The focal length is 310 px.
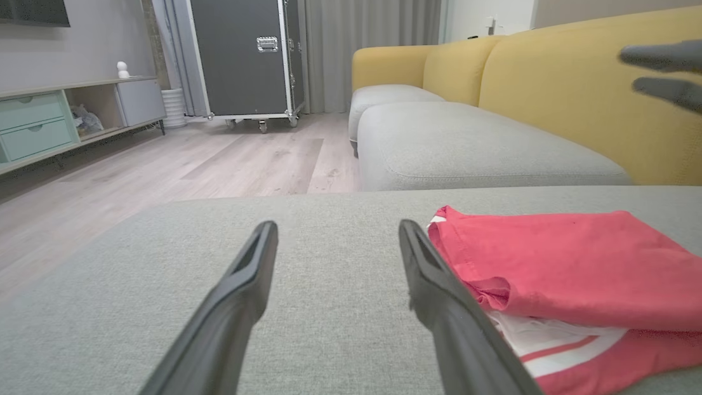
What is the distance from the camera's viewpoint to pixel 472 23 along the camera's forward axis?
8.035ft

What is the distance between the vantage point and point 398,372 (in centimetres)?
19.0

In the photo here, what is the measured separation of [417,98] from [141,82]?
209.8 cm

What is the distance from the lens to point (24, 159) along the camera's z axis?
143.7 cm

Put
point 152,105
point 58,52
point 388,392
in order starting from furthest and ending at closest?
1. point 152,105
2. point 58,52
3. point 388,392

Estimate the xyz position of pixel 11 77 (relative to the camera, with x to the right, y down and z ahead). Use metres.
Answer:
(-2.003, -0.712, 1.648)

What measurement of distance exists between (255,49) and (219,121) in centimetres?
110.4

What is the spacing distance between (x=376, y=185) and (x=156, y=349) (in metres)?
0.622

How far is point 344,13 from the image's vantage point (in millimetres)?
3254

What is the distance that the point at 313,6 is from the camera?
3225 mm

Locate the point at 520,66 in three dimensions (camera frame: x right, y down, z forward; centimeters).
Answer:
(66.8, -51.7, 124.7)

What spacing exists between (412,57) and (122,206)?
93.07 inches

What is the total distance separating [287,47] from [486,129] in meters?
1.987

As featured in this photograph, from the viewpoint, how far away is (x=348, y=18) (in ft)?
10.737

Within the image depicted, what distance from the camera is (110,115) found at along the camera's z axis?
216.0cm

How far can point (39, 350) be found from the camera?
20.2 centimetres

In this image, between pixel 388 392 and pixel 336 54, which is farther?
pixel 336 54

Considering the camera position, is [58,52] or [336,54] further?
[336,54]

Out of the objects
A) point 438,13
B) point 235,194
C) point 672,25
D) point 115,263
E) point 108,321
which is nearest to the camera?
point 108,321

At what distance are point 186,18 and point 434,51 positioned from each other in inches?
102.05

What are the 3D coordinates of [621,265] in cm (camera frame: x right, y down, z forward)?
(20.1, 5.0, 23.1)

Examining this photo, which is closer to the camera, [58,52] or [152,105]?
[58,52]

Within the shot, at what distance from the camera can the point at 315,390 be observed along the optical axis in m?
0.180
